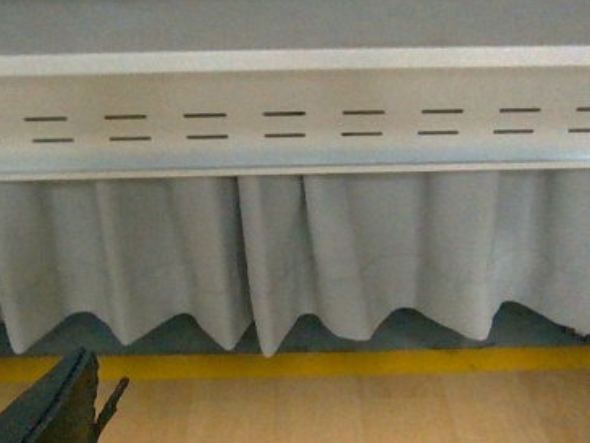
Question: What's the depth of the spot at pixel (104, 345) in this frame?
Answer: 95.4 cm

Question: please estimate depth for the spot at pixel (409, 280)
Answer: 89.5 cm

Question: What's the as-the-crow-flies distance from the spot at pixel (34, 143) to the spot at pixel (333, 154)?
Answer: 36.2 cm

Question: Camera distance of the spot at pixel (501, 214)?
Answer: 90.7 cm

